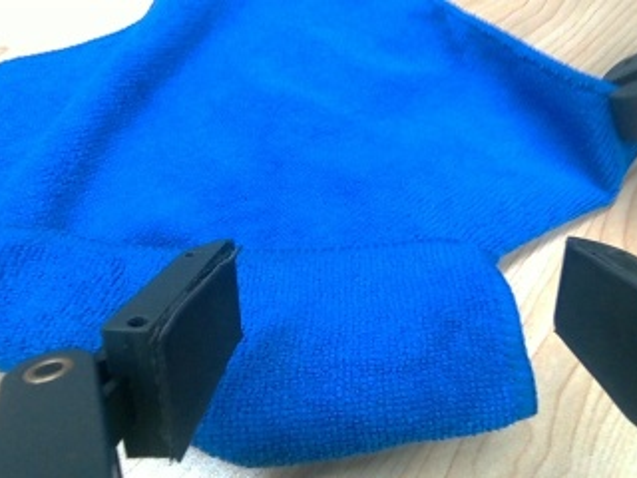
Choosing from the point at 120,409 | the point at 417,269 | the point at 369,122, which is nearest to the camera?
the point at 120,409

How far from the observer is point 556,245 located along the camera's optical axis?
0.16 m

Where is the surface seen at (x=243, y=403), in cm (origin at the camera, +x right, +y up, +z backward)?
(-1.8, -4.0, -10.7)

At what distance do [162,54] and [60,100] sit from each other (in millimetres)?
49

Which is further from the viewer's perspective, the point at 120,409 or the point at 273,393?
the point at 273,393

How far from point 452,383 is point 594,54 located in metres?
0.23

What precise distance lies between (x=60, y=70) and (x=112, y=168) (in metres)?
0.07

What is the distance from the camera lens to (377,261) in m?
0.14

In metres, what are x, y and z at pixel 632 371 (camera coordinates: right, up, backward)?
(0.054, -0.023, -0.070)

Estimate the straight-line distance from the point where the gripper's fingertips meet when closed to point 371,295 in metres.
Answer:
0.02

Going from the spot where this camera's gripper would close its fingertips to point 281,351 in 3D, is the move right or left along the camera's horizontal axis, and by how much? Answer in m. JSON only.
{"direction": "left", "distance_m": 0.028}

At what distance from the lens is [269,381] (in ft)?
0.36

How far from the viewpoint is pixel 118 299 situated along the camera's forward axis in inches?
4.78

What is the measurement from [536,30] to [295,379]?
246 millimetres

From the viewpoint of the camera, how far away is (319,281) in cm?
13.5

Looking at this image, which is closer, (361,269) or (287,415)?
(287,415)

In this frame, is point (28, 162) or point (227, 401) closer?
point (227, 401)

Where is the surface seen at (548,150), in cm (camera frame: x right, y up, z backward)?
(10.1, 3.9, -18.3)

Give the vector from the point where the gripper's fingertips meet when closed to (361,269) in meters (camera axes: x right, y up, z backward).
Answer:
(-0.005, -0.002, -0.023)

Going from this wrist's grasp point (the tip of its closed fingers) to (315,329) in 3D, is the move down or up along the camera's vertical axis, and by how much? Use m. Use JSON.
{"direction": "down", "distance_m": 0.018}

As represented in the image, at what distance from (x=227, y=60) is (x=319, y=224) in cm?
10.7

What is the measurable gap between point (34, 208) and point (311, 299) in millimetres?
111

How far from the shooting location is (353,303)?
12.6 centimetres

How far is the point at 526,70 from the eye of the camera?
0.609 ft

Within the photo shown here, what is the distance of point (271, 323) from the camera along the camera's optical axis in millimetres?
126

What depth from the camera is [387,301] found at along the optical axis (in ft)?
0.41

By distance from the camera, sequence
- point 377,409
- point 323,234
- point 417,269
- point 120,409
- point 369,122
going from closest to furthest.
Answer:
point 120,409 < point 377,409 < point 417,269 < point 323,234 < point 369,122
